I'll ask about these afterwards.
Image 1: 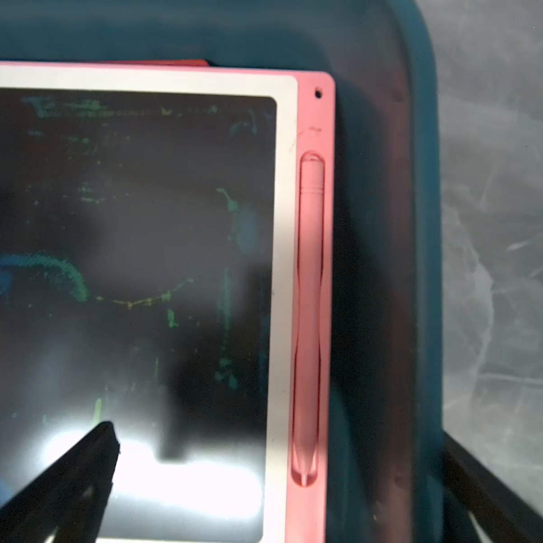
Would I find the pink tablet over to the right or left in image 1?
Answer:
left
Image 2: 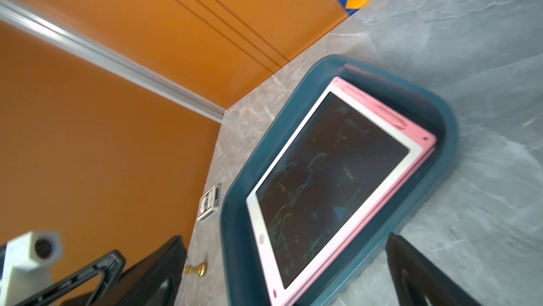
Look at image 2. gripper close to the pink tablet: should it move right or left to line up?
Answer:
right
